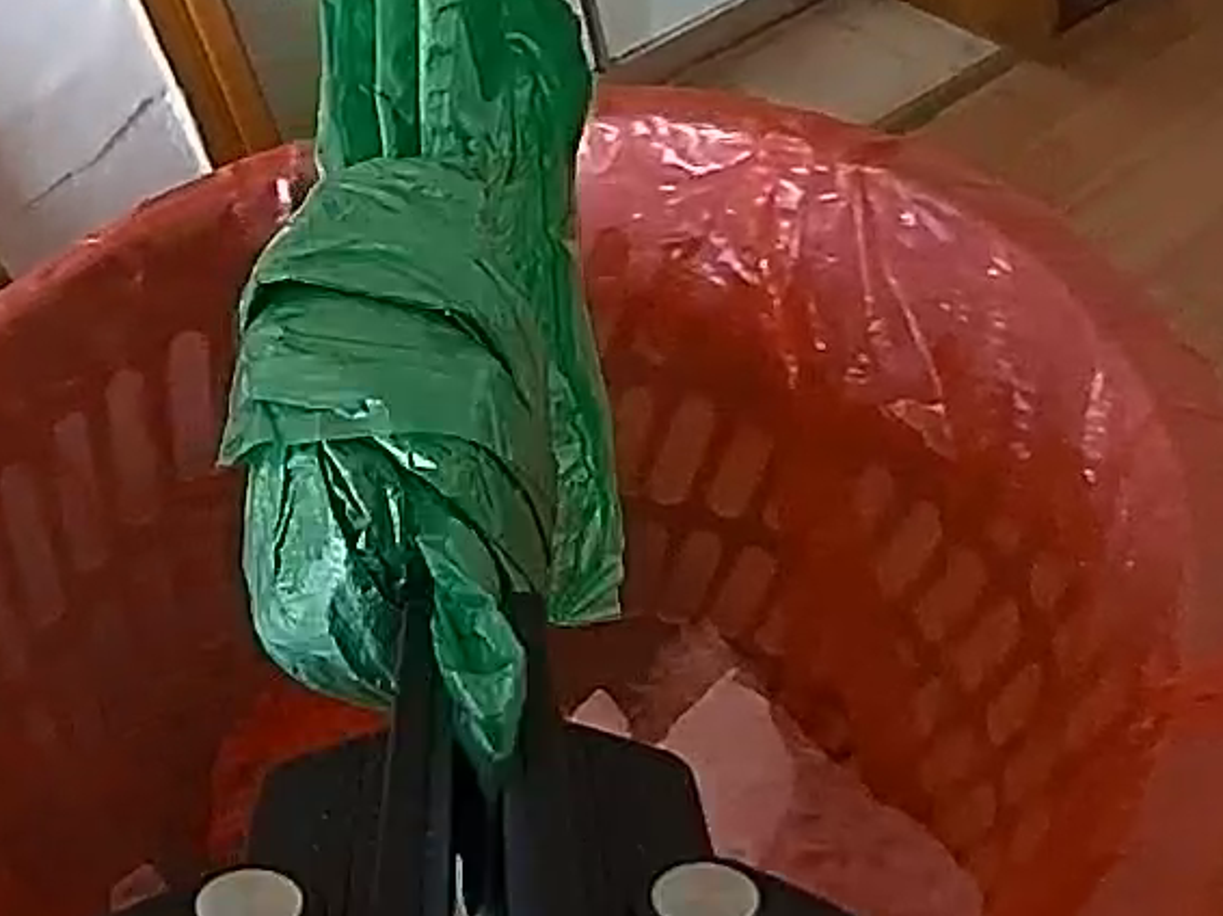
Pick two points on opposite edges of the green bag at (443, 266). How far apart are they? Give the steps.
True size ≈ 3.4 cm
Endpoints: (251, 279), (574, 258)
Size in pixels = √((574 - 251)² + (279 - 258)²) = 324 px
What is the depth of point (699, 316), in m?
0.342
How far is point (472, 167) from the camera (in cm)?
14.0
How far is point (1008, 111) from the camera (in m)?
1.509
